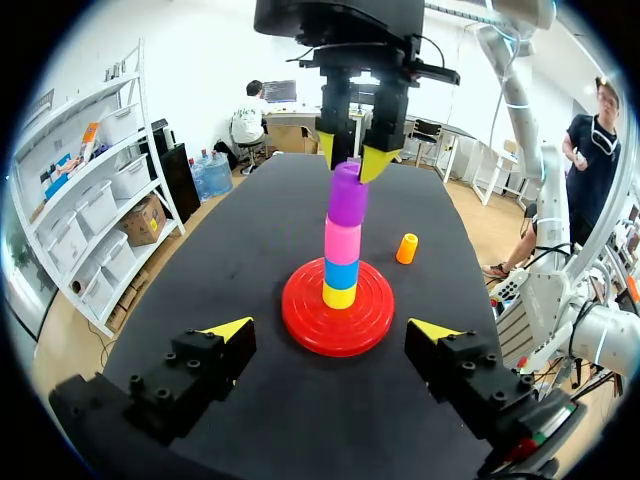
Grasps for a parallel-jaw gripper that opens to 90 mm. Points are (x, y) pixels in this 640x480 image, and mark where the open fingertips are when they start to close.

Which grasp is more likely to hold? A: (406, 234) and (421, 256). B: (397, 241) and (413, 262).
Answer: B

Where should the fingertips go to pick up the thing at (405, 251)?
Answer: [[394, 246], [419, 255]]

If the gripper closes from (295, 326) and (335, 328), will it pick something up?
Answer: No

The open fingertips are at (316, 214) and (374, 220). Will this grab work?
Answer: Yes

